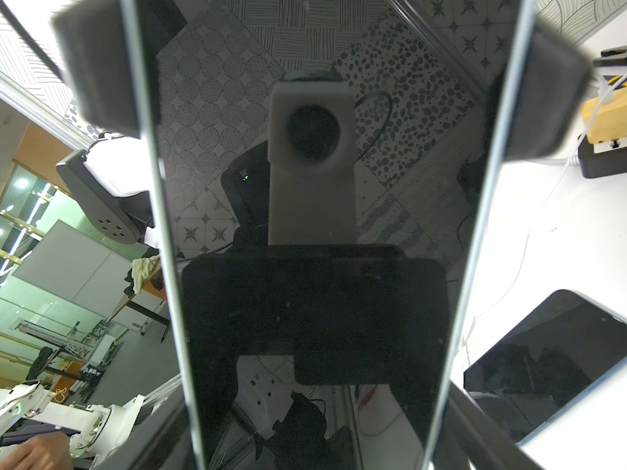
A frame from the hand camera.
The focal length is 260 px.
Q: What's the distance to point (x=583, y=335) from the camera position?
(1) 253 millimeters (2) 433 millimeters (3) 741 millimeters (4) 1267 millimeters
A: 1
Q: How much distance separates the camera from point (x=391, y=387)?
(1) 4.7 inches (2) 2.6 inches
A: 2
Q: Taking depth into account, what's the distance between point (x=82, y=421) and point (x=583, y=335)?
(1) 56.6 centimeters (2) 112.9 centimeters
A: 2
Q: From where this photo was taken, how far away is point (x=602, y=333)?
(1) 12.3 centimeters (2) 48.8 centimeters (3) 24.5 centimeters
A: 3
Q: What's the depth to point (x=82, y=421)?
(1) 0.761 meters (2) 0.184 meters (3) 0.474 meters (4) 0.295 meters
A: 1
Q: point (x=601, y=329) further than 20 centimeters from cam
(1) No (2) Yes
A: 2
